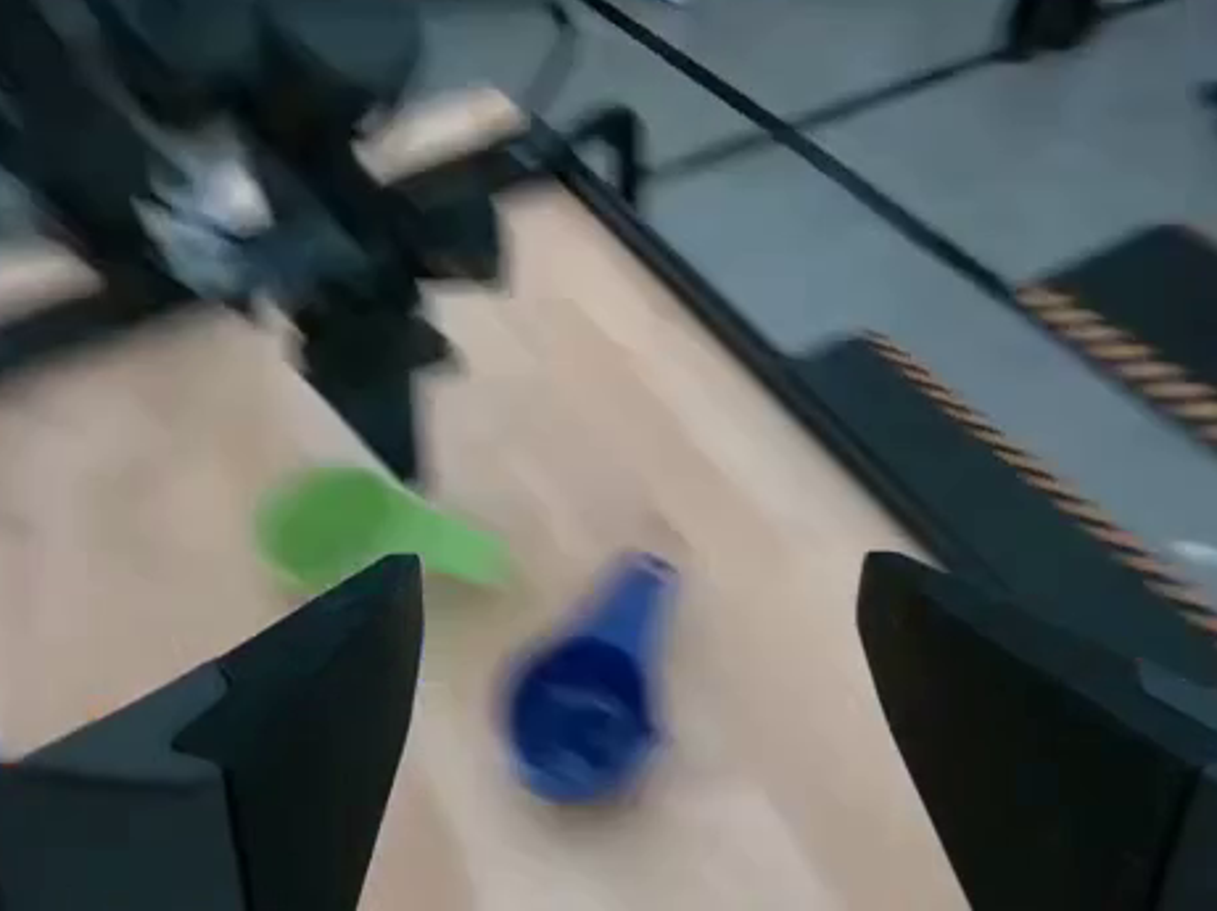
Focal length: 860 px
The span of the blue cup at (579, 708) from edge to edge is 6.3 cm.
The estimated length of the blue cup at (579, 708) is 9.8 cm.
